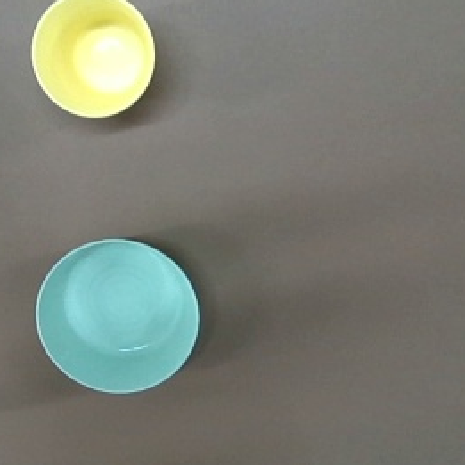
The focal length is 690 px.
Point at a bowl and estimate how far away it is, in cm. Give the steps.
Position in the image: (118, 310)
Endpoints: (36, 316), (198, 316)
Apparent span = 198 - 36 = 162 px
True span ≈ 12.4 cm
Distance from the camera = focal length * true span / apparent span = 690 * 12.4 / 162 = 52.8 cm
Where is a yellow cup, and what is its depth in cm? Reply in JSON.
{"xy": [91, 52], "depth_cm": 50.5}
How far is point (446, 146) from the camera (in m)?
0.519
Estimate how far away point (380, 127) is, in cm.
51.6
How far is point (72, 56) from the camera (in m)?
0.501
